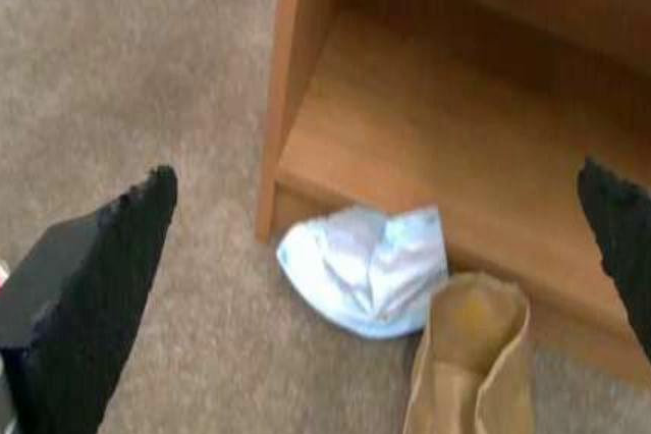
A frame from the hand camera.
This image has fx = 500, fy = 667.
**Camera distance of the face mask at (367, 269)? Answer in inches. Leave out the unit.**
15.4

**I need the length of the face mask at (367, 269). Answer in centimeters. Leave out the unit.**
12.9

